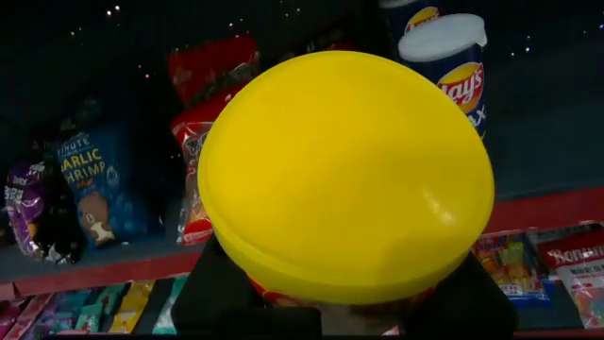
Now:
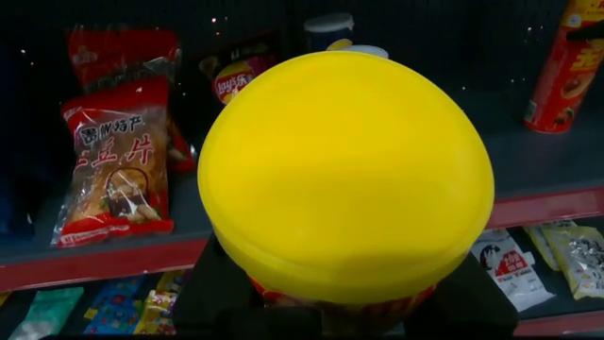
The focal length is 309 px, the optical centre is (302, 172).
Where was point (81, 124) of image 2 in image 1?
[186, 137]
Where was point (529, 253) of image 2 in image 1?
out of view
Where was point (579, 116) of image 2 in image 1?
out of view
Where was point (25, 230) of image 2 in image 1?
[158, 230]
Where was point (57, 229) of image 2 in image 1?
[180, 229]
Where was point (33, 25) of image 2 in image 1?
[142, 57]
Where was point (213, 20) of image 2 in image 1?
[286, 15]
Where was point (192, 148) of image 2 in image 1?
hidden
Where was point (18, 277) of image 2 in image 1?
[158, 269]
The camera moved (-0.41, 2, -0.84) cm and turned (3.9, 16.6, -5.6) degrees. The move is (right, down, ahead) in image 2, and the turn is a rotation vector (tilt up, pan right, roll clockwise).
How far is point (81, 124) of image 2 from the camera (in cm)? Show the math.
In image 1: (186, 137)
Lens distortion: small
Without the rotation = (186, 137) rotated by (-3.9, -16.6, 5.6) degrees = (73, 136)
Shift in y = 136 - 124 = 12 px
Pixels from centre = 136 - 172 = -36 px
Depth = (focal length * move down - pixels from centre * move ahead) / shift = (309 * 2 - (-36) * (-0.84)) / 12 = (618 - 30.24) / 12 = 587.76 / 12 = 49.0 cm
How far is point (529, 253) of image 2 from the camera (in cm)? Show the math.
In image 1: out of view, so can't triangulate
Depth: about 73.3 cm
